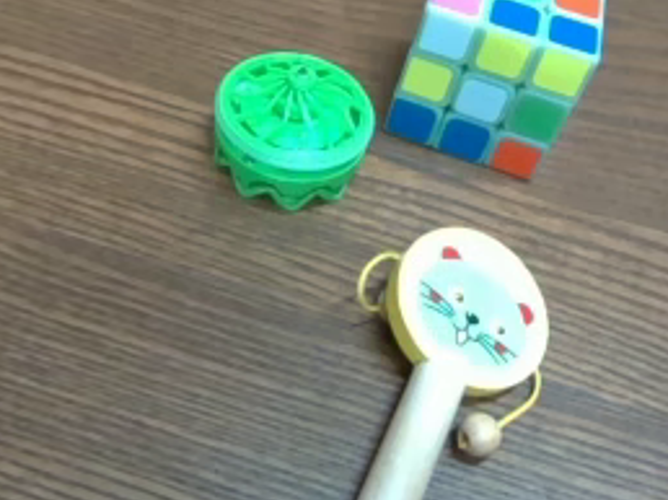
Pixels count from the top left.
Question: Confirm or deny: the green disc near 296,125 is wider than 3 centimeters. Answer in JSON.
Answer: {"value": true}

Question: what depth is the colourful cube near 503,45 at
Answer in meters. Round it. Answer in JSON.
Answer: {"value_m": 0.26}

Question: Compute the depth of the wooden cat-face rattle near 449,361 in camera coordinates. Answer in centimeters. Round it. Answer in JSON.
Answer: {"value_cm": 23}

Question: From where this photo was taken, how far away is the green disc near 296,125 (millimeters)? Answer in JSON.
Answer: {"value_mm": 265}

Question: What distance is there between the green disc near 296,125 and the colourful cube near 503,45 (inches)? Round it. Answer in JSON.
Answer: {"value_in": 3}

